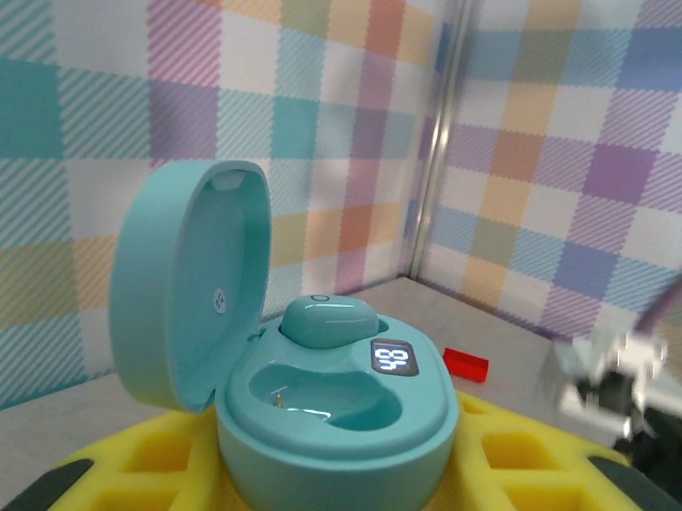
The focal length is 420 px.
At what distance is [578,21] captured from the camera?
0.699 m

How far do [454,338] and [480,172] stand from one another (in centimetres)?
36.0

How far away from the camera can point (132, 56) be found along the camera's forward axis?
44.0 centimetres

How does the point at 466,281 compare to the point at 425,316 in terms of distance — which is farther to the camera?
the point at 466,281

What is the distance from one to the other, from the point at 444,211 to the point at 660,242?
39.0 cm

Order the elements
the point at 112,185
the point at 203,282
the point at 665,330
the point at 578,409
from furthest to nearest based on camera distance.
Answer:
the point at 665,330 > the point at 112,185 > the point at 578,409 > the point at 203,282

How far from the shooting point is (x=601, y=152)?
0.707 meters

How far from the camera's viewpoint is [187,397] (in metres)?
0.061

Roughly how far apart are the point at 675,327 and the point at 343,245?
56.7 cm

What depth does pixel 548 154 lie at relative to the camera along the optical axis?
2.512 feet

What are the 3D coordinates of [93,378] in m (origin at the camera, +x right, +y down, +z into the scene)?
(-0.300, 0.151, 0.515)

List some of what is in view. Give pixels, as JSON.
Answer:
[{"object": "open case", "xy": [333, 421]}]

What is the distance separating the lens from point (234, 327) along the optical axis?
0.293ft

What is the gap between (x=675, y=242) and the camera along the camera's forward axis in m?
0.658

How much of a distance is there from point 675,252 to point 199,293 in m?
0.815

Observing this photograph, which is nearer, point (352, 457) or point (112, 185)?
point (352, 457)

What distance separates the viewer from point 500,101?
80.9cm

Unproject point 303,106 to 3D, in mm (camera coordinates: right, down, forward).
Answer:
(-47, -224, 624)
